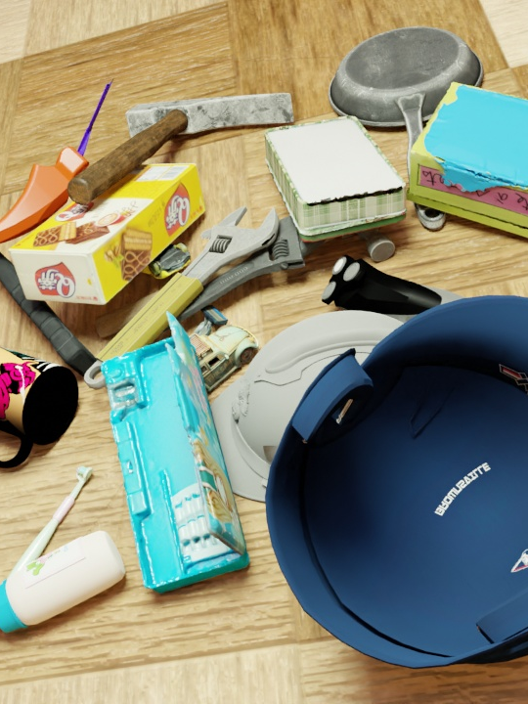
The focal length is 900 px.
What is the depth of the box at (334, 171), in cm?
97.7
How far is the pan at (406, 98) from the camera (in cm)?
105.1
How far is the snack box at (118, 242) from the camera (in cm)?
99.2
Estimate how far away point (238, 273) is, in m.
0.940
